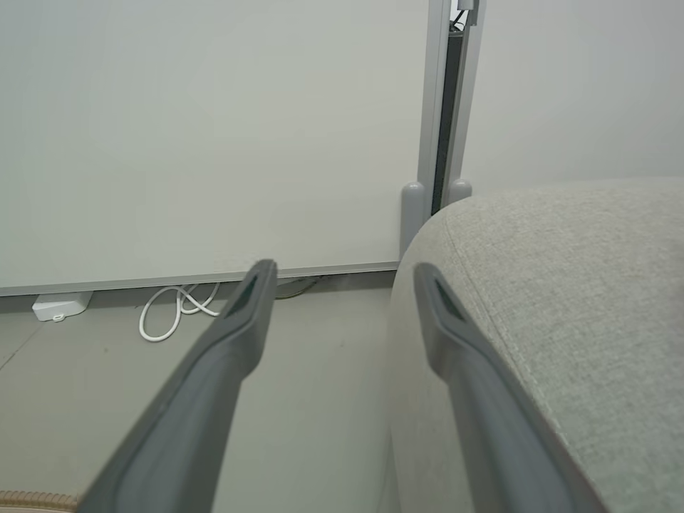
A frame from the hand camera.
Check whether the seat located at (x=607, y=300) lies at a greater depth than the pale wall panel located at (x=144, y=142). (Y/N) N
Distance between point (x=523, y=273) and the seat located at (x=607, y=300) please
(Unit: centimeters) 4.5 centimeters
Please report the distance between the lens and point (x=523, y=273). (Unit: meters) 0.203 meters
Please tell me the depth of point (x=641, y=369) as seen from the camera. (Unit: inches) 5.3 inches
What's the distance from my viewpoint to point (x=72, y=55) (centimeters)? 46.8 centimeters
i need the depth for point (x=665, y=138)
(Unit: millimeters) 572 millimeters
